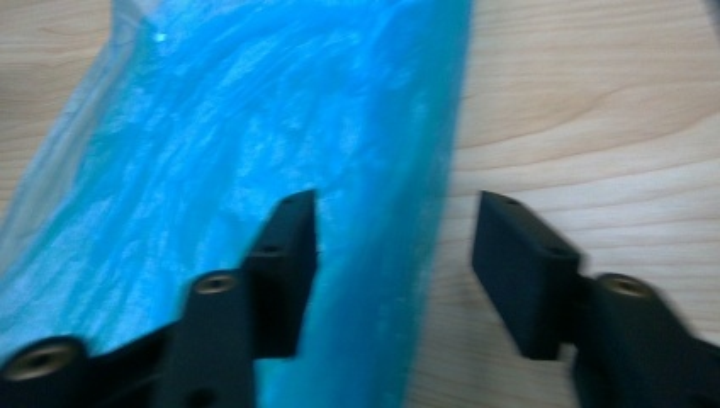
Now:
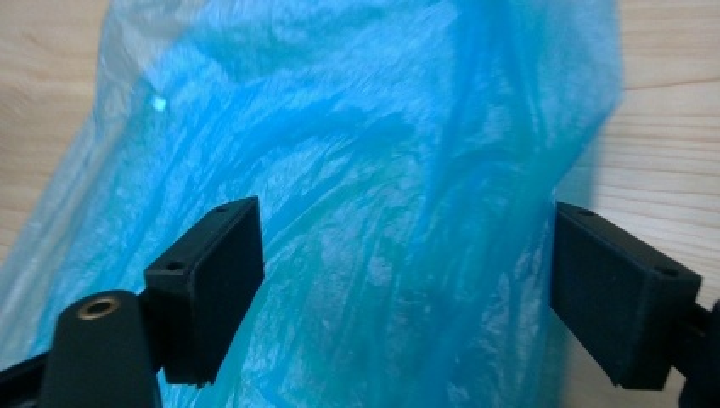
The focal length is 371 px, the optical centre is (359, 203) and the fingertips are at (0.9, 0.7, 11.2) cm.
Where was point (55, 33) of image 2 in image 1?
[66, 23]
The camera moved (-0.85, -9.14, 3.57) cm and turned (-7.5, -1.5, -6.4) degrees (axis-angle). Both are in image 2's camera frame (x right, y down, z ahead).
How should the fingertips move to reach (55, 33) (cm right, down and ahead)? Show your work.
In image 1: (66, 23)
Lens distortion: small
Without the rotation = (66, 23) rotated by (7.5, 1.5, 6.4) degrees = (84, -71)
Shift in y = -71 - 33 = -104 px
Pixels from centre = -71 - 203 = -274 px
Depth = (focal length * move down - pixels from centre * move ahead) / shift = (371 * (-9.14) - (-274) * 3.57) / (-104) = (-3390.94 - (-978.18)) / (-104) = -2412.76 / (-104) = 23.2 cm
Right of the camera ~ -19.2 cm
Down from the camera ~ -10.8 cm
Offset = (right, down, depth) - fingertips = (-19.2, -10.8, 23.2) - (0.9, 0.7, 11.2) = (-20.1, -11.5, 12.0) cm
Between the fingers? no
